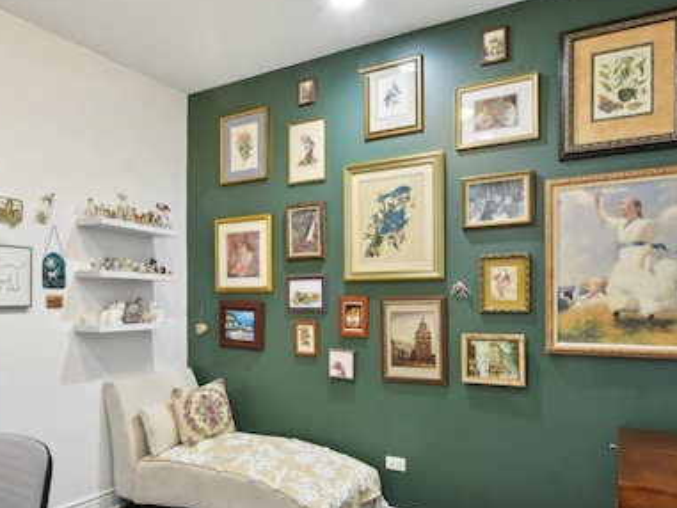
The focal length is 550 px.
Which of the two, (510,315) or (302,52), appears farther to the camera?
(302,52)

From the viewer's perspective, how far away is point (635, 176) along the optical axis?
2.69 meters

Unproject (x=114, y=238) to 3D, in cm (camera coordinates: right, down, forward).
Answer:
(-145, -10, 345)

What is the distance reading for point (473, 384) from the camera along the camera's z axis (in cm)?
299

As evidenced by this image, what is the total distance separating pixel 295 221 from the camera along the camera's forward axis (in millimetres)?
3559

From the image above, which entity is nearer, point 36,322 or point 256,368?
point 36,322

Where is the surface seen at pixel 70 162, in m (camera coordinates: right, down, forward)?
(-1.59, -0.54, 3.16)

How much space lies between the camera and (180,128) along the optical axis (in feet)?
13.1

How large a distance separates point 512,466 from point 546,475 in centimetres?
16

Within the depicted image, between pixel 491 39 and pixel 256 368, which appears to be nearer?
pixel 491 39

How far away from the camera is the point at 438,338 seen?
121 inches

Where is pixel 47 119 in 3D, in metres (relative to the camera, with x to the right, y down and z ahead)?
(-1.67, -0.76, 3.04)

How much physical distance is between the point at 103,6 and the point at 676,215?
116 inches

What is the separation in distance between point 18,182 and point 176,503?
6.52 ft

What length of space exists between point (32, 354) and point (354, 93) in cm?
241

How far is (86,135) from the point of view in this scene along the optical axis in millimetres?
3275

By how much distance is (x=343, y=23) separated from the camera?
10.3ft

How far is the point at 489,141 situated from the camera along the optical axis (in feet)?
9.93

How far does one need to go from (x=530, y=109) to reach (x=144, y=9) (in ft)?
6.75

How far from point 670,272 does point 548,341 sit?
599 millimetres

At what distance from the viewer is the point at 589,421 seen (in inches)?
108
